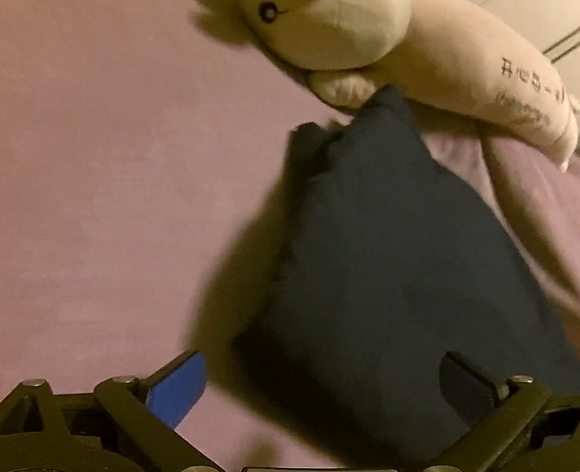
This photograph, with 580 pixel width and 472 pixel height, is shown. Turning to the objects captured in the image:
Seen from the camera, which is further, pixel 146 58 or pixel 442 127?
pixel 442 127

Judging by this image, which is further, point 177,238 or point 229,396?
point 177,238

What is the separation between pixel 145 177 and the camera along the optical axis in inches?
8.52

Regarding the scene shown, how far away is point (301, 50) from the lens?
390 mm

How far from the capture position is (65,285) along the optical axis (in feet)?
0.511

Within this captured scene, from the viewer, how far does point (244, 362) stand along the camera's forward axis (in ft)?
0.651

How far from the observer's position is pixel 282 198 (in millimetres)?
293

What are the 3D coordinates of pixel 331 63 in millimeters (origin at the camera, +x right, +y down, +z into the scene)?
(42, -183, 409)

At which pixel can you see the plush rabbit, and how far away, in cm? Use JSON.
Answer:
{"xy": [374, 35], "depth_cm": 37.7}

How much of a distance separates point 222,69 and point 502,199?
41.2 cm

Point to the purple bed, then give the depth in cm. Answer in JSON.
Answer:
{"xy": [43, 157], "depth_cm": 17.5}

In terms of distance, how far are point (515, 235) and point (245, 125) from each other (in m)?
0.424

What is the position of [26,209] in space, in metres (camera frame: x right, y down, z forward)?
(-0.119, -0.013, 0.158)

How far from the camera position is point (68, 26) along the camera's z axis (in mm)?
226

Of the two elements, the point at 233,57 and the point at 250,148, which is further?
the point at 233,57

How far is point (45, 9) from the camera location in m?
0.218

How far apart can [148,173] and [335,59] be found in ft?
0.879

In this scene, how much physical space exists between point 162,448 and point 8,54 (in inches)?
9.19

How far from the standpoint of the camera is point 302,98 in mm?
400
